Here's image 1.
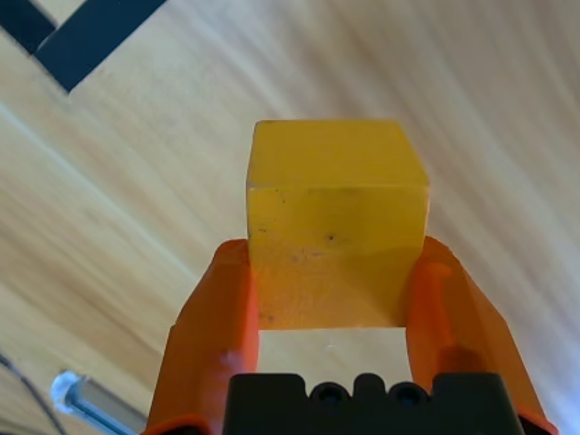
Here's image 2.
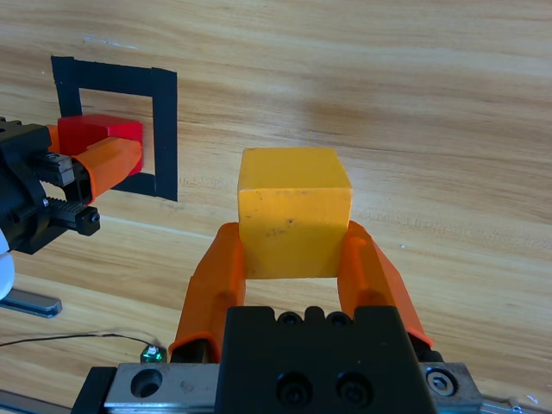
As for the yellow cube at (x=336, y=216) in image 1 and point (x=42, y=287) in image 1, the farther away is point (x=42, y=287) in image 1.
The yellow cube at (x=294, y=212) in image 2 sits 12 cm from the camera.
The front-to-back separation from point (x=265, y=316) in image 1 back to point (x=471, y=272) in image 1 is 13 cm.
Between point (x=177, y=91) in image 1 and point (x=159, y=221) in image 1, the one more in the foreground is point (x=177, y=91) in image 1.
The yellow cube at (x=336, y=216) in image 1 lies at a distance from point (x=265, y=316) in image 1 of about 3 cm.
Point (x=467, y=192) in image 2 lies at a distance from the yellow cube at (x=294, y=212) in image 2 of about 17 cm.
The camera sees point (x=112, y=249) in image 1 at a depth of 28 cm.
